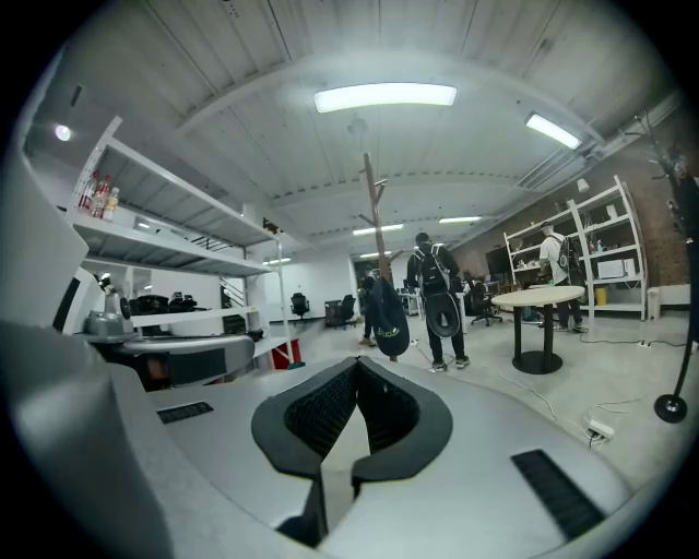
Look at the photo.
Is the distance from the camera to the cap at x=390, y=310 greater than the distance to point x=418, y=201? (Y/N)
N
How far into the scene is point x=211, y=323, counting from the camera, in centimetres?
The camera is 297.1 centimetres from point x=211, y=323.
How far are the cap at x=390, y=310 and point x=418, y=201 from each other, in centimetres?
I get 347.6 centimetres.
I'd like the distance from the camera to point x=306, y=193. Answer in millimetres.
Roughly 2569 millimetres from the viewpoint.
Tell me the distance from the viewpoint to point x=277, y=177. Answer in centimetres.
Somewhere near 212.4 centimetres.
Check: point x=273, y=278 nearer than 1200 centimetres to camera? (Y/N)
Y
